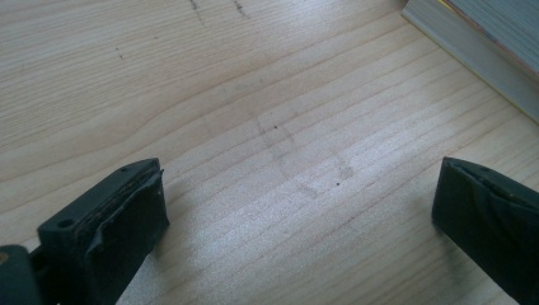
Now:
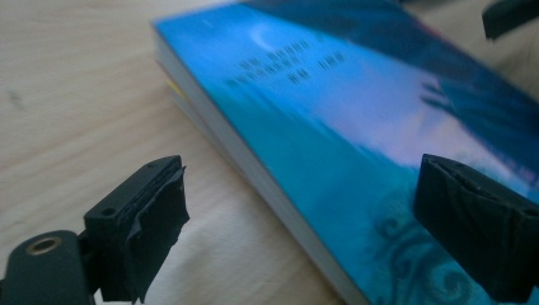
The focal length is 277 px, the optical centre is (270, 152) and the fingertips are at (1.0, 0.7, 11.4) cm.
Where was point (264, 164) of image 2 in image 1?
out of view
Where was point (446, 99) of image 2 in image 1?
out of view
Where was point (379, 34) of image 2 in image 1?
out of view
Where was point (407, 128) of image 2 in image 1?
out of view
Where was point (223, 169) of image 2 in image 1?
[488, 94]
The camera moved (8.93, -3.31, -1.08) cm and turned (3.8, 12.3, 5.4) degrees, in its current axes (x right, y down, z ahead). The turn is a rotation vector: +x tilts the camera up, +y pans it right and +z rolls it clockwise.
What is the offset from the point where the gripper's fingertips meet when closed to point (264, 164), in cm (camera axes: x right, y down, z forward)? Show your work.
Match in image 1: out of view, so can't triangulate
Depth ≈ 11.1 cm
Right of the camera = (x - centre x) * depth / focal length = (264 - 270) * 11.1 / 277 = -0.2 cm
Down from the camera = (y - centre y) * depth / focal length = (164 - 152) * 11.1 / 277 = 0.5 cm
From the fingertips = (right, down, depth) - fingertips = (-0.2, 0.5, 11.1) - (1.0, 0.7, 11.4) = (-1.2, -0.2, -0.3) cm
Is that point where the fingertips would close? yes
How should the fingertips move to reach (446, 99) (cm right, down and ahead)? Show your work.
Match in image 1: out of view, so can't triangulate
Depth ≈ 14.6 cm
Right of the camera = (x - centre x) * depth / focal length = (446 - 270) * 14.6 / 277 = 9.3 cm
Down from the camera = (y - centre y) * depth / focal length = (99 - 152) * 14.6 / 277 = -2.8 cm
From the fingertips = (right, down, depth) - fingertips = (9.3, -2.8, 14.6) - (1.0, 0.7, 11.4) = (8.3, -3.5, 3.2) cm
Is that point where the fingertips would close? no
